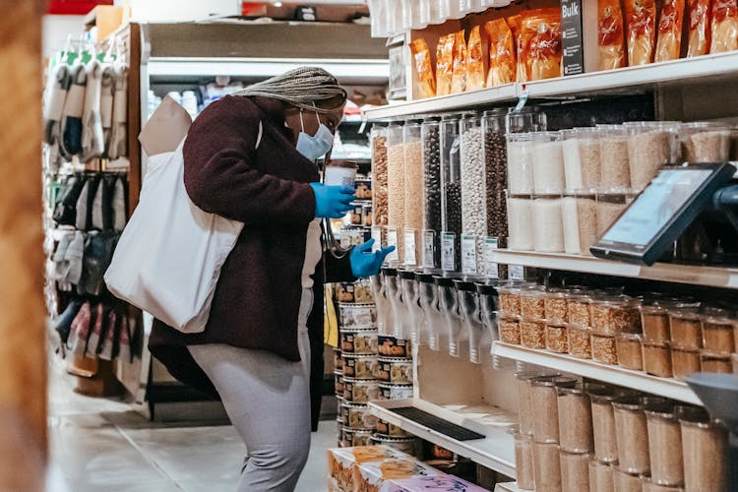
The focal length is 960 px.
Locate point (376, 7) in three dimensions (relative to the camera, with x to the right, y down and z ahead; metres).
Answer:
(0.03, -0.91, 3.65)

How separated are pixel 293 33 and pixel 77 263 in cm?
202

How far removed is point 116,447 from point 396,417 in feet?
8.50

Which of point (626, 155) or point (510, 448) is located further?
point (510, 448)

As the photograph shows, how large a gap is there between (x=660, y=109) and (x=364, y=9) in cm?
413

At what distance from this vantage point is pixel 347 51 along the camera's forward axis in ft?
21.0

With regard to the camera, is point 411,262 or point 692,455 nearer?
point 692,455

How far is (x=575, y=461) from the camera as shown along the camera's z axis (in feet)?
8.17

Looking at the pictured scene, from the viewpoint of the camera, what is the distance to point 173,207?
2711 millimetres

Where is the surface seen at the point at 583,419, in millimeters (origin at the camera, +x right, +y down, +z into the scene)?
(554, 449, 2492)

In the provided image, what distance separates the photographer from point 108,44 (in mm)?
6867

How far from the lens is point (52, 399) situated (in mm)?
308

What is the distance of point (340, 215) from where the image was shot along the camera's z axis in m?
2.90

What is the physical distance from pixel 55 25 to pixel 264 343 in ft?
31.7

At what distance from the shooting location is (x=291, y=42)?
6.30 meters

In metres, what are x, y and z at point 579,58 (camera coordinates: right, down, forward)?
(0.56, -0.50, 2.59)

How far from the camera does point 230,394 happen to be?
105 inches

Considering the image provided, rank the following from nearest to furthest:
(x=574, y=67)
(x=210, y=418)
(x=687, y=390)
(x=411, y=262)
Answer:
(x=687, y=390), (x=574, y=67), (x=411, y=262), (x=210, y=418)

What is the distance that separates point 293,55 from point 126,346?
2.16 meters

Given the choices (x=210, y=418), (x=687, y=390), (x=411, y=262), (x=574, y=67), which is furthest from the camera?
(x=210, y=418)

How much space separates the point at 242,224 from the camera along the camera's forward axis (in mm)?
2691

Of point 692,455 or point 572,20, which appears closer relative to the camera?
point 692,455

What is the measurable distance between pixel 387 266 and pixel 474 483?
923 millimetres
